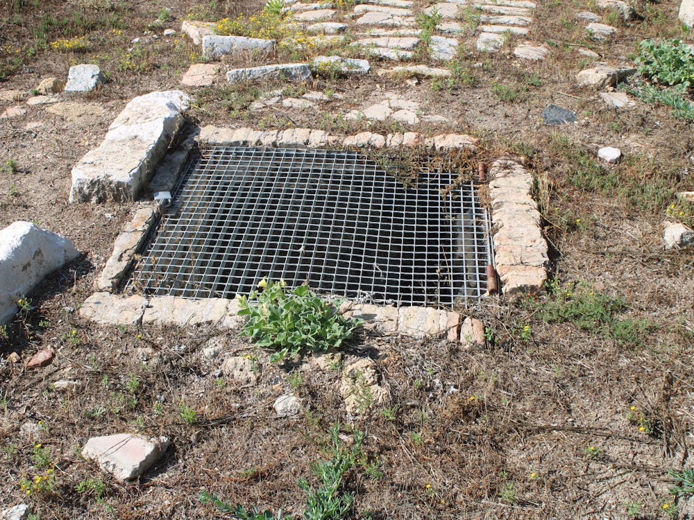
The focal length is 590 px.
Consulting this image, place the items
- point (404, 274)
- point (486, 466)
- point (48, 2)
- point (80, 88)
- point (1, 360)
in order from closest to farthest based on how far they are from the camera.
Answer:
point (486, 466) → point (1, 360) → point (404, 274) → point (80, 88) → point (48, 2)

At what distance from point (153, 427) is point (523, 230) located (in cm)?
250

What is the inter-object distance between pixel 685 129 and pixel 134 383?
14.7 ft

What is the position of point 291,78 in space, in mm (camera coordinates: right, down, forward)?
(-535, -1736, 5669)

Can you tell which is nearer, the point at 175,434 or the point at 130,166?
the point at 175,434

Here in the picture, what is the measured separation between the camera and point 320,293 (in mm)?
3498

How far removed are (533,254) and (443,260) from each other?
542 millimetres

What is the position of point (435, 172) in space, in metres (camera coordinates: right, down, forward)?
(0.67, -0.66, 4.50)

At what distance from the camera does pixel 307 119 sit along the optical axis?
5.08 m

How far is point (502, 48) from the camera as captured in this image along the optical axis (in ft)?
20.1

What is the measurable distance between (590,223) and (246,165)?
2543mm

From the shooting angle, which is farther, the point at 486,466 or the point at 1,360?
the point at 1,360

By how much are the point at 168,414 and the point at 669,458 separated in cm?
226

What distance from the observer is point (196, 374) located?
3063 millimetres

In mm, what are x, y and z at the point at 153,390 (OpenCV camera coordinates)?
(-972, 654, 2968)

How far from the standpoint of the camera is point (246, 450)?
106 inches

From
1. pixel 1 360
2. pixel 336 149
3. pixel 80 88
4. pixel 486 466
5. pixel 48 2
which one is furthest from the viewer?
pixel 48 2

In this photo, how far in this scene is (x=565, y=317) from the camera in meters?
3.26

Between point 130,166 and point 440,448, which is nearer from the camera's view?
point 440,448

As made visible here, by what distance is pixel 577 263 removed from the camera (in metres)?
3.63

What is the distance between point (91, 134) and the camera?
16.6ft

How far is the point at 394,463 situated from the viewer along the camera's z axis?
2593 millimetres

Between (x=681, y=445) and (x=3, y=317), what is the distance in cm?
346
